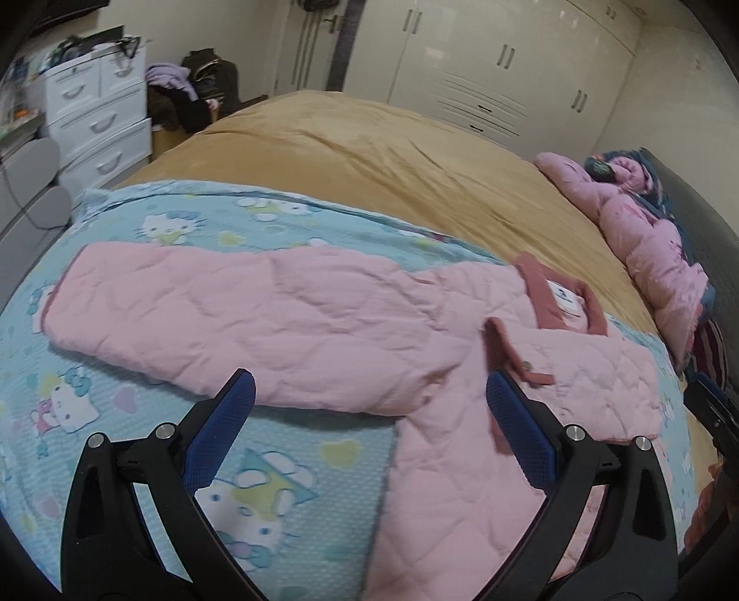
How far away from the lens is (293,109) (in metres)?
0.844

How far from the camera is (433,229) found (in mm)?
486

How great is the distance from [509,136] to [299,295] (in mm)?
2652

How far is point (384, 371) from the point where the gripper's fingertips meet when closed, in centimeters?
11.6

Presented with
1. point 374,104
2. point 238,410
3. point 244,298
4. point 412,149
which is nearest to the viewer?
point 238,410

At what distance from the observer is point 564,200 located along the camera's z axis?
1089 millimetres

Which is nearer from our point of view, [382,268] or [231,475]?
[231,475]

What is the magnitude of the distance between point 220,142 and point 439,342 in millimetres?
656

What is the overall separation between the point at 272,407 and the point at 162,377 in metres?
0.107

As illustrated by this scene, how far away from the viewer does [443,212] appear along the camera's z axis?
541 mm

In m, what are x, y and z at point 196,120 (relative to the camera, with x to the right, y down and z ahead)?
(-0.901, -0.905, 1.074)

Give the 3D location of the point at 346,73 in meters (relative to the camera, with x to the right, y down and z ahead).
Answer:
(-0.192, -1.877, 1.875)

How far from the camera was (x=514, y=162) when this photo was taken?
119.4 centimetres

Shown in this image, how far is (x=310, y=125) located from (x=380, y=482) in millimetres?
870

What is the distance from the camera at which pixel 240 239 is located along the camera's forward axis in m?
0.356

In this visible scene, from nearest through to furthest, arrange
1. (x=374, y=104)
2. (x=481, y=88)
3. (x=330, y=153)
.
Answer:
(x=330, y=153) < (x=374, y=104) < (x=481, y=88)

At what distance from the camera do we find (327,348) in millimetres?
244

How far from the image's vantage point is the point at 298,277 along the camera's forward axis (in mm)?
290

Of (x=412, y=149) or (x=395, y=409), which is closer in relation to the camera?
(x=395, y=409)

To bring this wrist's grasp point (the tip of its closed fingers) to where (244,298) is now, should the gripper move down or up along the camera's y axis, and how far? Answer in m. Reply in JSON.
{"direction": "up", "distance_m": 0.031}

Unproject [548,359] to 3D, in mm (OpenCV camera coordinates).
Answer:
(209, 76, 279)

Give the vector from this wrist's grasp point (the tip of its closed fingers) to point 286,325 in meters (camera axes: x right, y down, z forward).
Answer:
(-0.075, -0.007, 0.120)

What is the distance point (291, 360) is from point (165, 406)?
0.437 feet

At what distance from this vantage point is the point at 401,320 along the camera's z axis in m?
0.285

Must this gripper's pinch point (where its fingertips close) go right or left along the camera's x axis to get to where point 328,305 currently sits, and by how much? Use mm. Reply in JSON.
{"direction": "left", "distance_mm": 39}

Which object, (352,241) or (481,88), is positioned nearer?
(352,241)

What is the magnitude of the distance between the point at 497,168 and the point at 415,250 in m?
0.829
